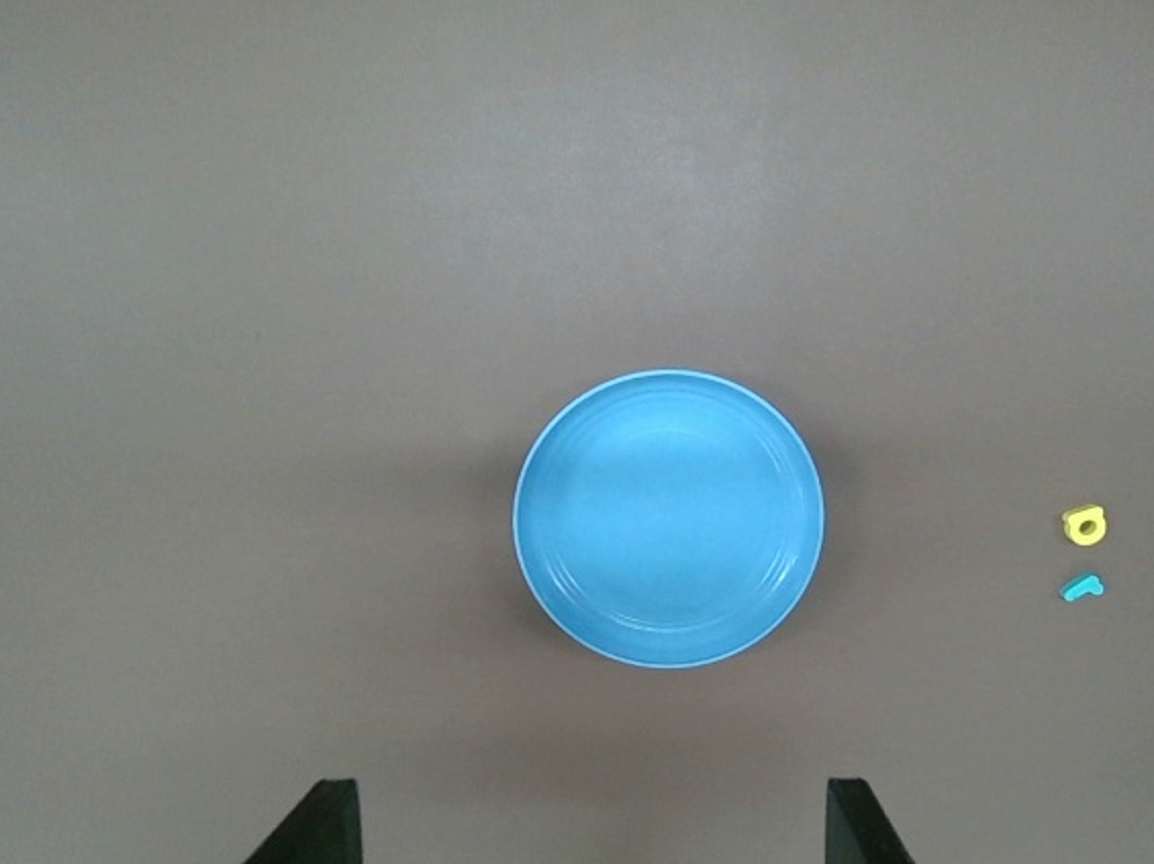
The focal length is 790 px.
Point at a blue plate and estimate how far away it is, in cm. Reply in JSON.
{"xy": [668, 513], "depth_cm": 52.4}
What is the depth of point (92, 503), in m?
0.523
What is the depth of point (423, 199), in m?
0.480
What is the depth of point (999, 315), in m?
0.500
